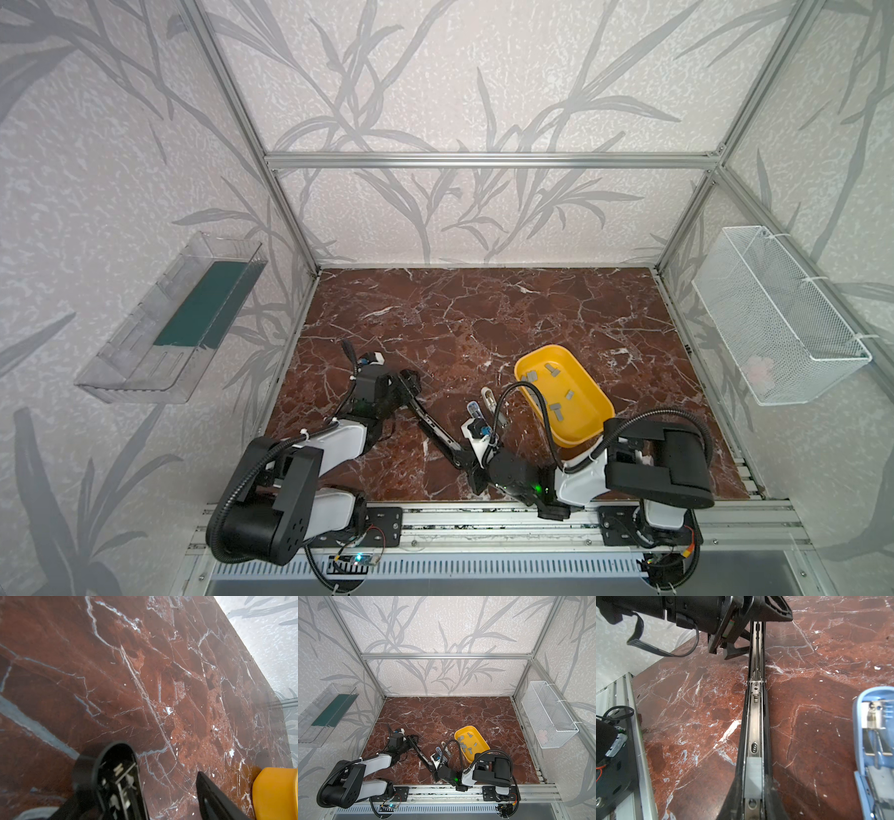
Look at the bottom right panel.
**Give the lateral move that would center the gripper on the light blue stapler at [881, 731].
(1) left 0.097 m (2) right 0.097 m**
2

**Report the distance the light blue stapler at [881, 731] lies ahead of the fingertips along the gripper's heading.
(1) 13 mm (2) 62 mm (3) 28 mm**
1

